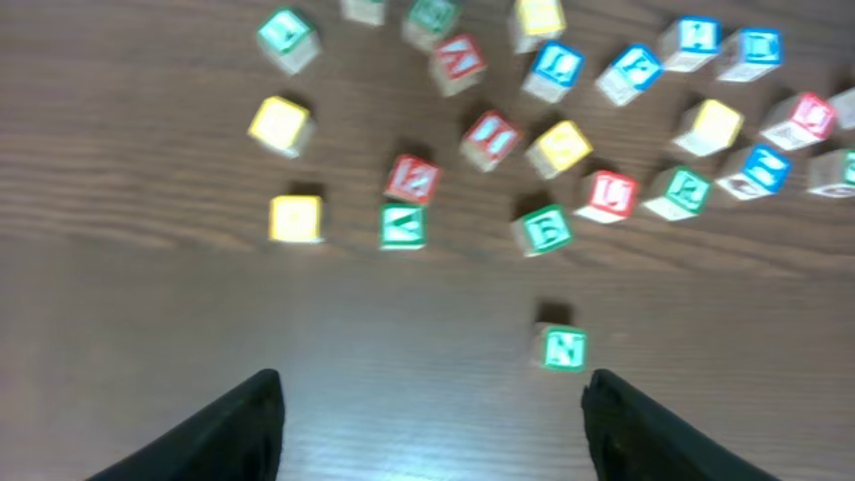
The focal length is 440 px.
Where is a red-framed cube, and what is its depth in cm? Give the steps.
Location: (414, 175)
Opposite edges: (390, 172), (436, 187)
Span in the image = √((436 - 390)² + (187 - 172)²) = 48 px
True span ≈ 3.5 cm
Distance = focal length · true span / span in the image = 440 · 3.5 / 48 = 32.1 cm
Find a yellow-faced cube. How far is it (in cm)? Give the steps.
Location: (295, 209)
Opposite edges: (270, 219), (319, 219)
Span in the image = 319 - 270 = 49 px
True span ≈ 3.4 cm
Distance = focal length · true span / span in the image = 440 · 3.4 / 49 = 30.5 cm
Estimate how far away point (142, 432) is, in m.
0.314
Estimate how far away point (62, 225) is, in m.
0.323
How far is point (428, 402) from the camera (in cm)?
32.9
